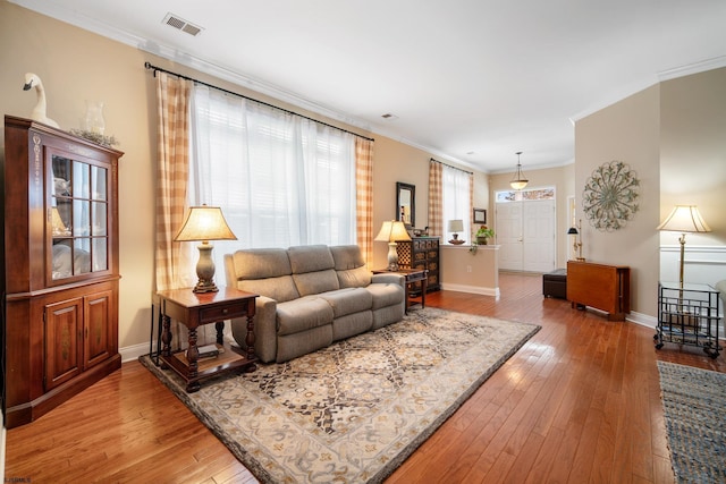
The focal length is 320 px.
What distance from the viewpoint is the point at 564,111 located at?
473cm

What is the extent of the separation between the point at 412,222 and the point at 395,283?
7.71 ft

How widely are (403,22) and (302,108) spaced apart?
1916 millimetres

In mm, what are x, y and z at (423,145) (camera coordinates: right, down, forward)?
(1228, -1951, 6461)

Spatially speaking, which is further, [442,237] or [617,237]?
[442,237]

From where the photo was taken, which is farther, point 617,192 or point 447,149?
point 447,149

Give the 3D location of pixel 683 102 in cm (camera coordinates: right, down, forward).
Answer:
(358, -156, 357)

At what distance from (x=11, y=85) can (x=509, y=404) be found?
420 cm

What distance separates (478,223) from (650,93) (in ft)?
16.9

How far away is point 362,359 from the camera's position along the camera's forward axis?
2.85m

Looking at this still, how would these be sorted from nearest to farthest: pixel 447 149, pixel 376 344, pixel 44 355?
pixel 44 355 < pixel 376 344 < pixel 447 149

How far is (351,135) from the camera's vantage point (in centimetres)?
488

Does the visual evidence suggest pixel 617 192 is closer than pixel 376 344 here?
No

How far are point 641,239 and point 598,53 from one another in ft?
7.55

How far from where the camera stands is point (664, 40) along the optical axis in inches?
117

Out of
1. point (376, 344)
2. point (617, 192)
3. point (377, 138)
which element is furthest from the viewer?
point (377, 138)

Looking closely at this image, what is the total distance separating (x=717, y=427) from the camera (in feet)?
6.15

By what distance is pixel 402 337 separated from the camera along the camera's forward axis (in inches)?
135

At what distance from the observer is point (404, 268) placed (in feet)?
17.4

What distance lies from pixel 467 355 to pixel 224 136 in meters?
3.30

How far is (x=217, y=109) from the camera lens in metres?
3.37

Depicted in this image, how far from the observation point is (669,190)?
372 cm

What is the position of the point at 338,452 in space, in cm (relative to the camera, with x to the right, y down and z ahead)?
(-13, 108, 164)
